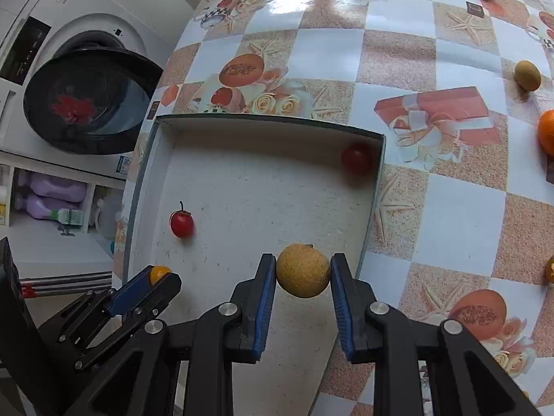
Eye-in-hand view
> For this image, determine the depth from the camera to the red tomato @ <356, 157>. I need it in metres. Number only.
0.158
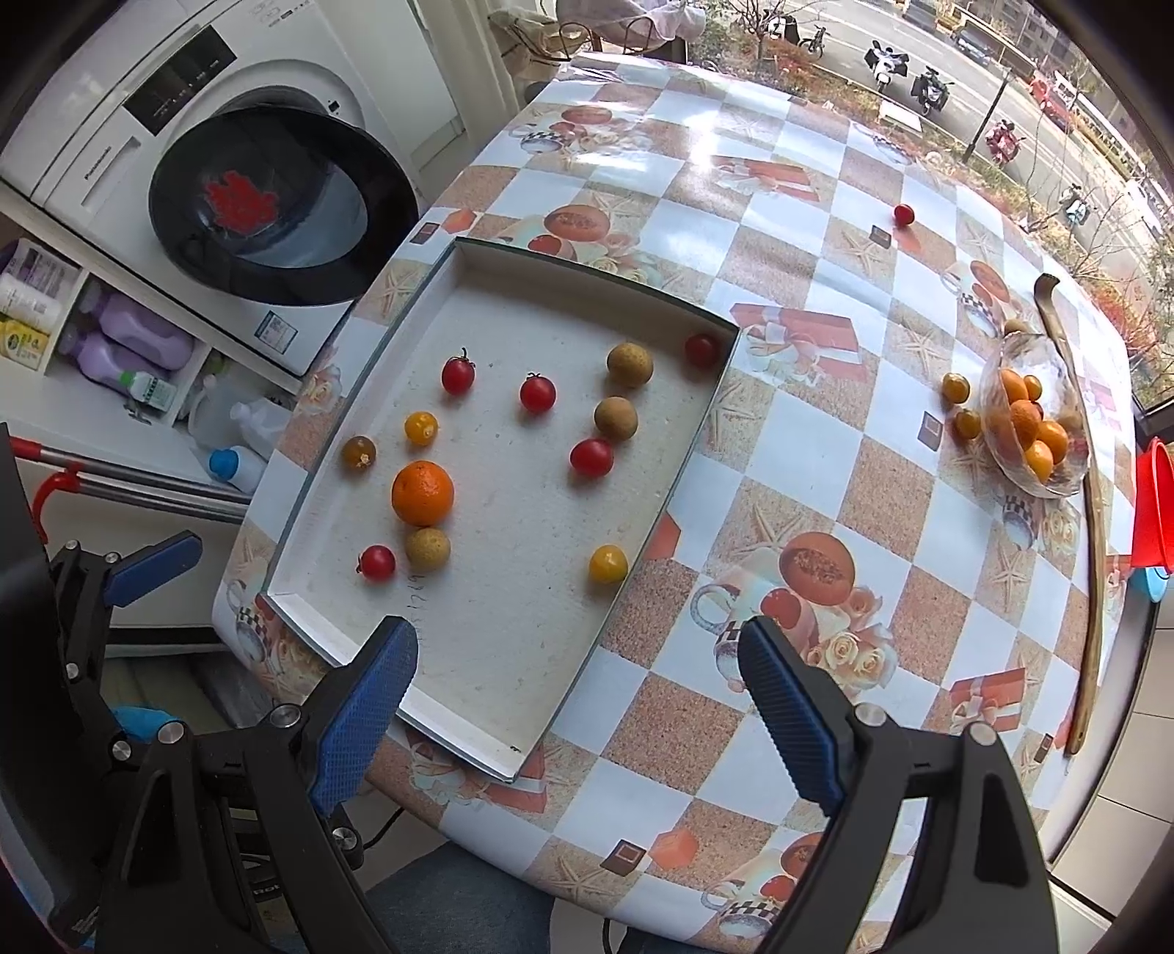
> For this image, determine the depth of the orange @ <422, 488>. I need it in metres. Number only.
0.245
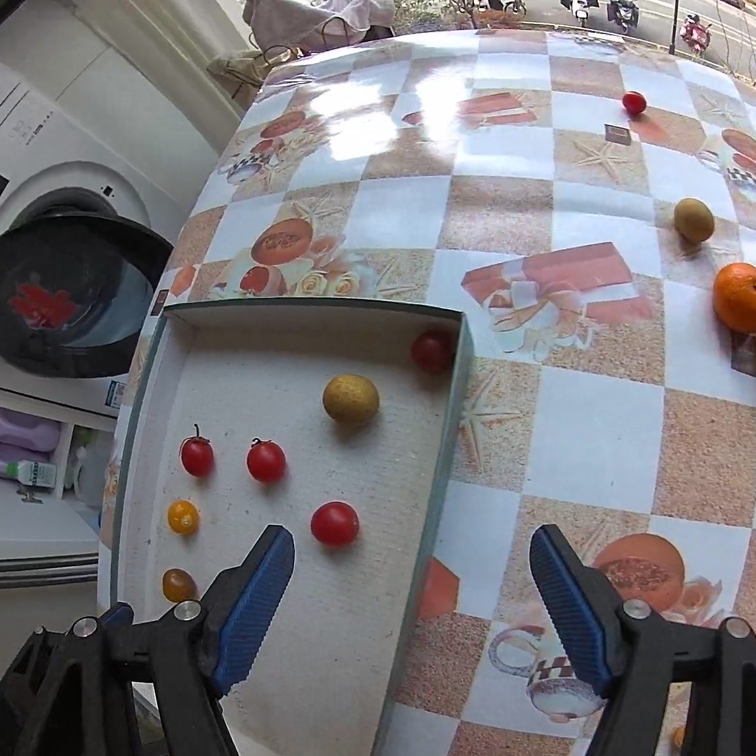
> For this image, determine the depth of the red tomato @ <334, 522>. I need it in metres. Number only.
0.176
